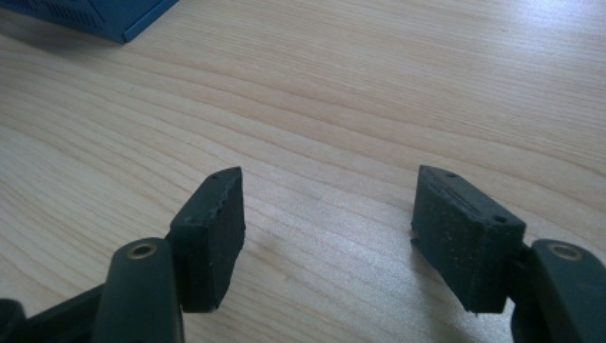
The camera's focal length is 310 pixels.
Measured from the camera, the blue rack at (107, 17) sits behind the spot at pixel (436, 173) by 10.8 cm.
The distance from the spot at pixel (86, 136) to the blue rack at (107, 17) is 8.3 cm.
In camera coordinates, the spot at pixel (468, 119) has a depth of 12.7 cm.
